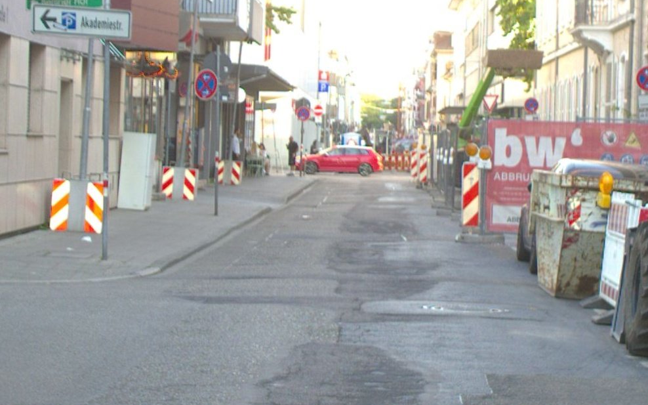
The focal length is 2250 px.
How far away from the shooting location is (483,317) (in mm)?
21732

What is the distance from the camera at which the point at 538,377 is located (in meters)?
16.3

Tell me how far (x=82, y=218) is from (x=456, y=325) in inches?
572

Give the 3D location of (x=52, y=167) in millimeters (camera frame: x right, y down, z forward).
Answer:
(-3965, -515, 32723)

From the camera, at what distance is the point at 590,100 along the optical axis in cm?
7580

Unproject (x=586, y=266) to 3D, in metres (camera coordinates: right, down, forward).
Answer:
(2.57, 0.63, 22.15)

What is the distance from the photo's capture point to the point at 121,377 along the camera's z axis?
1594 cm

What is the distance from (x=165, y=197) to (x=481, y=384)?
28156mm

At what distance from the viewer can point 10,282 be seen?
83.8ft

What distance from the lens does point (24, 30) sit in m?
30.1

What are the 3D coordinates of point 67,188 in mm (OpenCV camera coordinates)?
(-3922, -209, 34334)

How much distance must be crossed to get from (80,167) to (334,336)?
18.3 meters

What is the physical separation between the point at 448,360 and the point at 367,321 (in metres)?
3.50

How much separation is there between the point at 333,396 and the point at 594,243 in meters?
7.65

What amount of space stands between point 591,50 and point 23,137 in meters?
47.9

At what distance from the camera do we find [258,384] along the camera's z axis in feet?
50.5

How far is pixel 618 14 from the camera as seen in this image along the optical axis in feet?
226

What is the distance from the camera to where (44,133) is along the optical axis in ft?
111
